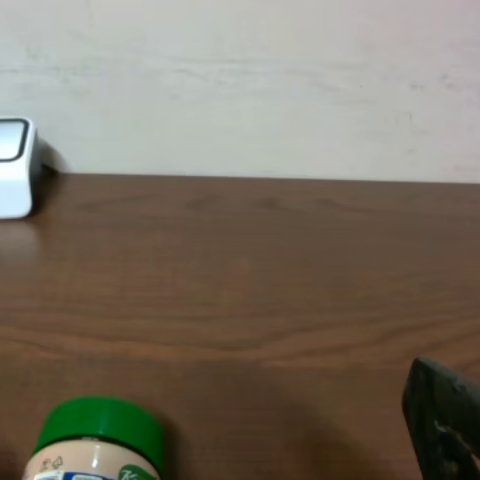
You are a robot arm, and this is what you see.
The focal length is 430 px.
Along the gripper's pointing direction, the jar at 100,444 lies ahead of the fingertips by 6.5 cm.
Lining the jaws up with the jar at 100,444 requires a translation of 3.6 cm left and 9.3 cm down.
